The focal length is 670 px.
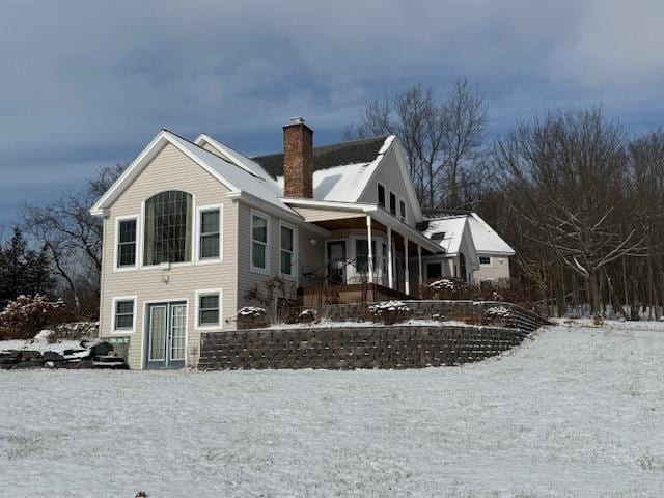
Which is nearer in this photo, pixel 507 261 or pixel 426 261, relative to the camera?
pixel 426 261

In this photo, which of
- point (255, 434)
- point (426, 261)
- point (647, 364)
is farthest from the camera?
point (426, 261)

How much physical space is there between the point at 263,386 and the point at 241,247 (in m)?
6.47

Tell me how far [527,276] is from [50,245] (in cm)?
2733

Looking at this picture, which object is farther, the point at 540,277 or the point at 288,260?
the point at 540,277

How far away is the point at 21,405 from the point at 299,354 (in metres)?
6.60

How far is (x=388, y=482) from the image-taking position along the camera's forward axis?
6.78 meters

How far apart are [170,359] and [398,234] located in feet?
30.2

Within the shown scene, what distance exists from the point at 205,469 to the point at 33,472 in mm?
1659

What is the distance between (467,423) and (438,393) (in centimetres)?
195

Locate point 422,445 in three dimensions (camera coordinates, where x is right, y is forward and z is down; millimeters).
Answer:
(1144, 8477, 2477)

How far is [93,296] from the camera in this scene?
3022 cm

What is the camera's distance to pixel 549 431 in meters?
9.39

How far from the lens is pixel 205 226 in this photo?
1916 centimetres

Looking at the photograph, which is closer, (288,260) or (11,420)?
(11,420)

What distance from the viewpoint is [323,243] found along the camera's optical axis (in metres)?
22.9

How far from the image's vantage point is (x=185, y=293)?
19.0 metres

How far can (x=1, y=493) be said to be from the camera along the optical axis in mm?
5750

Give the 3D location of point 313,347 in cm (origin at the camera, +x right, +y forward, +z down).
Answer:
(-43, 1586, 231)

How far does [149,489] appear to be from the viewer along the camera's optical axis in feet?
20.0

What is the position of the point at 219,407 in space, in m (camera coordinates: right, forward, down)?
(-1.79, 10.73, 2.52)

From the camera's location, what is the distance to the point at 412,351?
50.5 feet

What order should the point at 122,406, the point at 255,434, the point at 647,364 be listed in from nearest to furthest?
the point at 255,434 → the point at 122,406 → the point at 647,364
